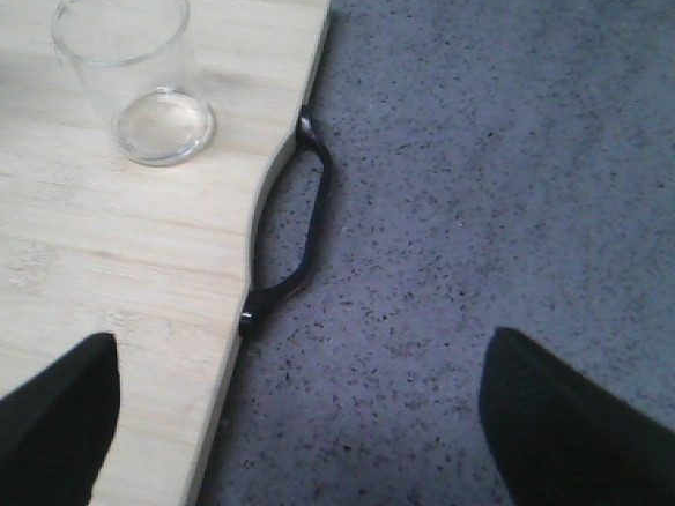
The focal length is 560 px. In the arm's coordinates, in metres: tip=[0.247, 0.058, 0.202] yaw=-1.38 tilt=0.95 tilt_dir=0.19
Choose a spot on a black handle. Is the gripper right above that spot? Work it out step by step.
Black handle: pixel (262, 298)
Spot straight below the gripper: (315, 462)
Gap right in the image ~ -0.018 m
Gap up in the image ~ 0.055 m
Image right, in the arm's axes = (cos(yaw), sin(yaw)) = (cos(-1.38), sin(-1.38)) = (0.190, -0.982)
Image up, in the arm's axes = (-sin(yaw), cos(yaw)) = (0.982, 0.190)
Move = gap right * image right + gap up * image up = -0.018 * (0.190, -0.982) + 0.055 * (0.982, 0.190) = (0.051, 0.028) m
New position = tip + move = (0.247, 0.058) + (0.051, 0.028) = (0.298, 0.086) m
Distance to move = sqrt(0.051**2 + 0.028**2) = 0.058 m
Lined up (within 0.02 m)? 0.058 >= 0.02, so no
